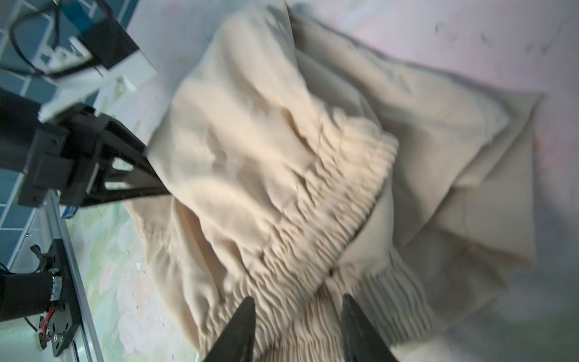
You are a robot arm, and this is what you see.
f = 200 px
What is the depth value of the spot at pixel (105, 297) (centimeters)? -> 29.3
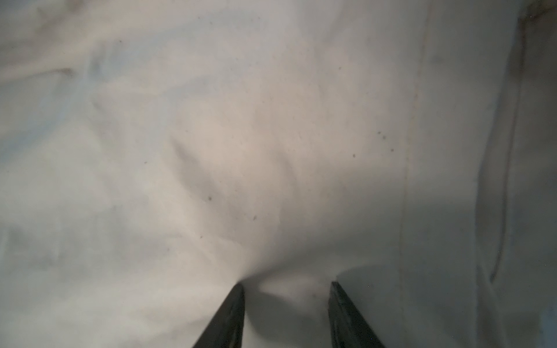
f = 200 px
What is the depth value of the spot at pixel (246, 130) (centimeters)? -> 9.8
